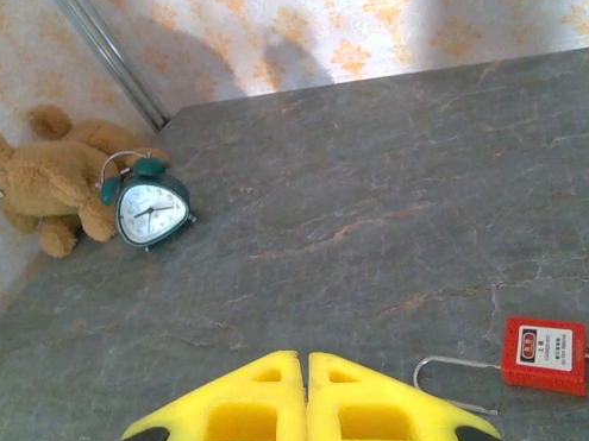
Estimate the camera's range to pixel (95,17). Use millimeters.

That's 766 millimeters.

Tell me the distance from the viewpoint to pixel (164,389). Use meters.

Roughly 0.417 meters from the viewpoint.

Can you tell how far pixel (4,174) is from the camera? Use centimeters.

The depth is 58.5 centimeters.

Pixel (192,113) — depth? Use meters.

The camera is 0.817 meters from pixel (192,113).

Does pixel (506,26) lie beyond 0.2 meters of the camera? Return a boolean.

True

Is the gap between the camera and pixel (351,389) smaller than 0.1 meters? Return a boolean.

True

